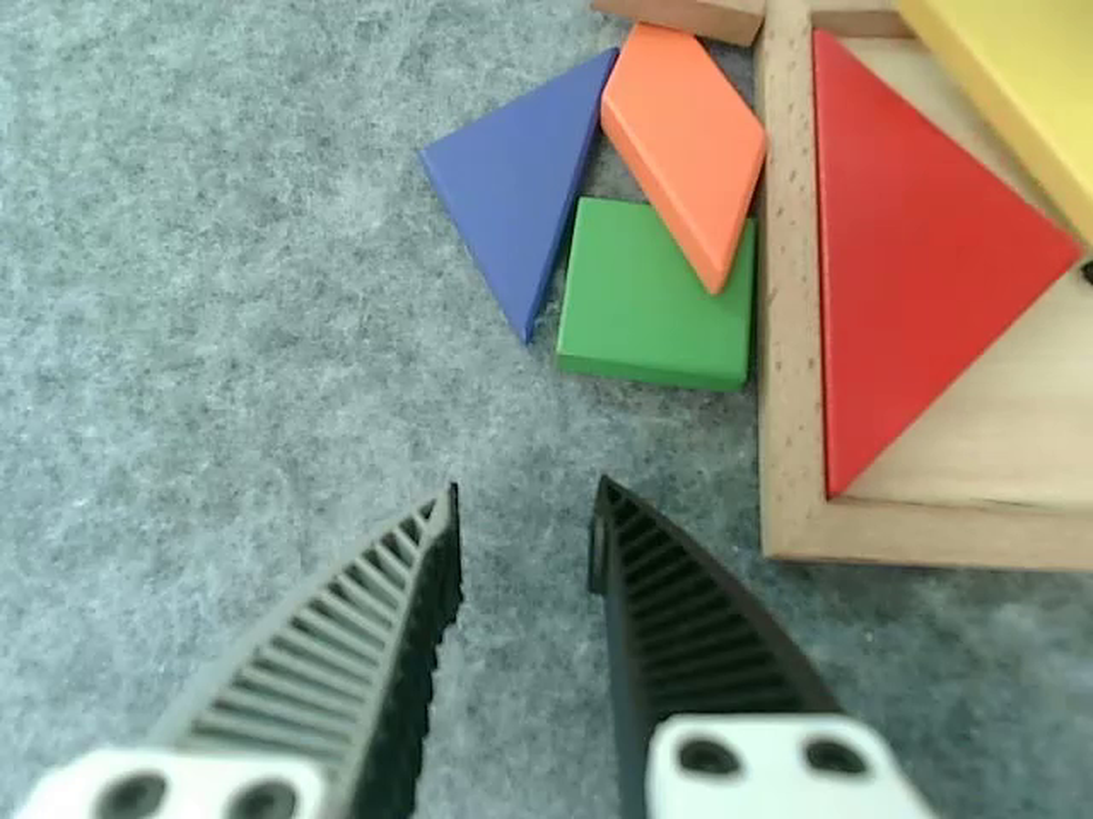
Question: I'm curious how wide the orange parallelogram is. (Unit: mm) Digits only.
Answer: 25

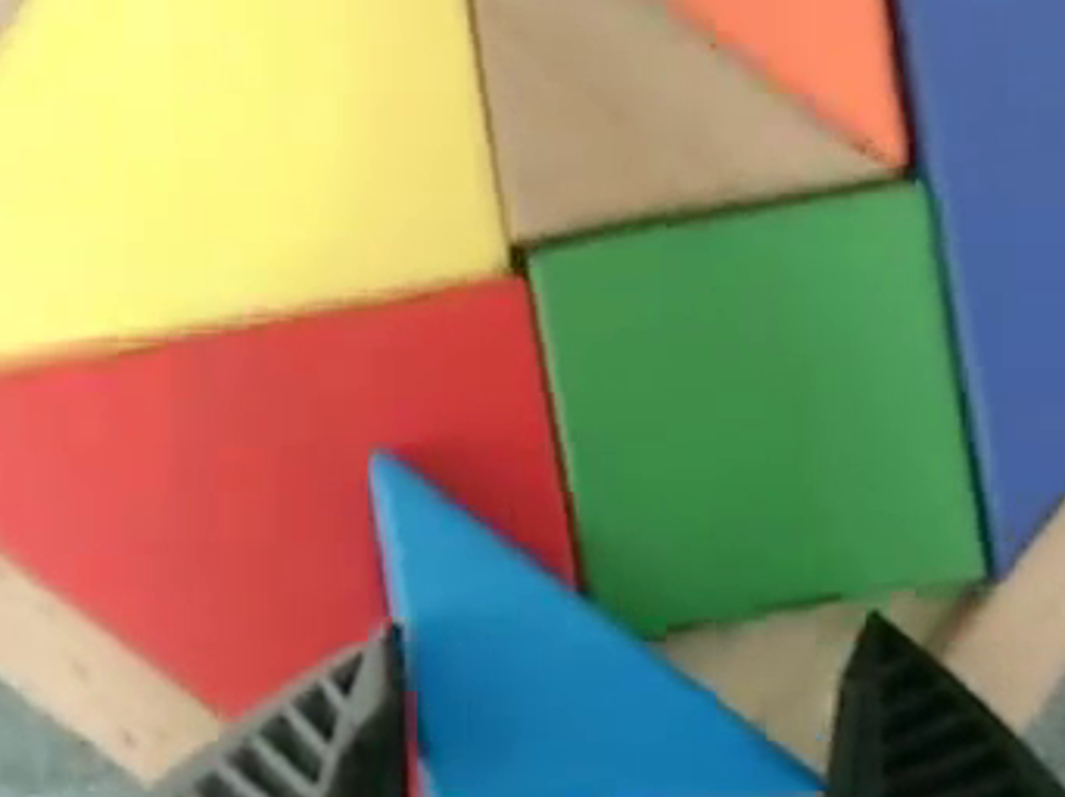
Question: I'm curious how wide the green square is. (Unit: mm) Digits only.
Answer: 34

